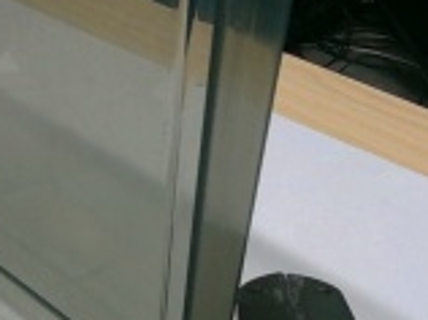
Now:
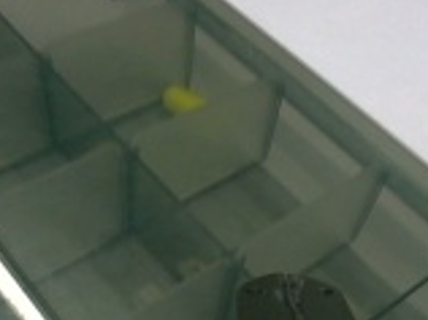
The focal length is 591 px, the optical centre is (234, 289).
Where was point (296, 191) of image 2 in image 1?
out of view
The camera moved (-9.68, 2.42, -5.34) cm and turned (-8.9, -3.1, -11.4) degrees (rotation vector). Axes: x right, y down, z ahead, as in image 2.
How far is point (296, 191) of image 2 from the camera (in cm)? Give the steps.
Same point in image 1: out of view, so can't triangulate
Depth by eye: about 22.9 cm
